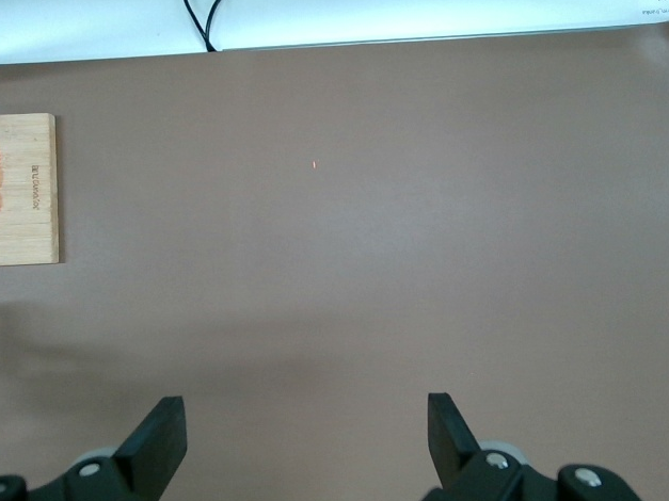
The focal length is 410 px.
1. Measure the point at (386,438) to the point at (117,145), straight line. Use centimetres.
63.4
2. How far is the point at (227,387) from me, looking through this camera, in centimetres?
64.8
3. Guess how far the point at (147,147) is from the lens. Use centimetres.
66.0
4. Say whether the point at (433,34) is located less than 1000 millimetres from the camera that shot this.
Yes.
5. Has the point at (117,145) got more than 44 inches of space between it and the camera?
No.
